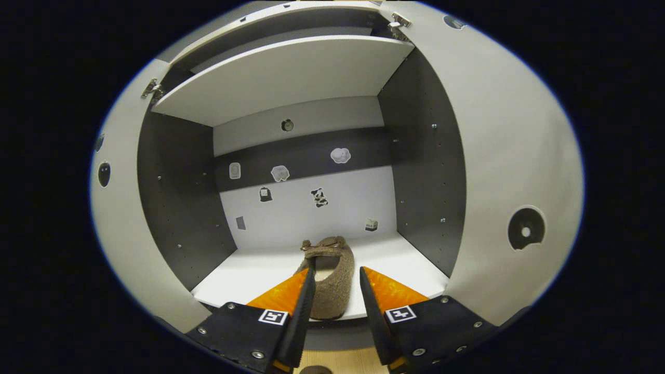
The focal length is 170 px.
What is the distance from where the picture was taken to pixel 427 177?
0.858 ft

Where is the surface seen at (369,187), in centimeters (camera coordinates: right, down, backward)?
(9.8, -1.2, -44.5)

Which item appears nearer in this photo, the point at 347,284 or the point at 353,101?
the point at 347,284

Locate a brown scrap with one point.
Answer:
[314, 370]

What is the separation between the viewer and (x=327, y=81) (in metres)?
0.298

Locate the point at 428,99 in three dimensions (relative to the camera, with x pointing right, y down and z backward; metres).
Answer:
(0.147, -0.161, -0.188)

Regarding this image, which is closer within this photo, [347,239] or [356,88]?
[356,88]

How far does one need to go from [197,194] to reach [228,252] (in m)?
0.226

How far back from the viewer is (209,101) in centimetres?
24.1

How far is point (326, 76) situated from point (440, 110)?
24.8 cm

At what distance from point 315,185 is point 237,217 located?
272 millimetres

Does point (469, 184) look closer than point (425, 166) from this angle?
Yes

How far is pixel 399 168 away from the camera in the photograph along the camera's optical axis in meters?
0.382

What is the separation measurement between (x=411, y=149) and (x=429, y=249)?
23.3cm

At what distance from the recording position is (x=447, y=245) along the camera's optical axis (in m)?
0.213

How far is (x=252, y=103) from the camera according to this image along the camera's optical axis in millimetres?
331

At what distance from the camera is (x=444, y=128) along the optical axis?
0.180m

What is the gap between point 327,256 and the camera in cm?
27.7
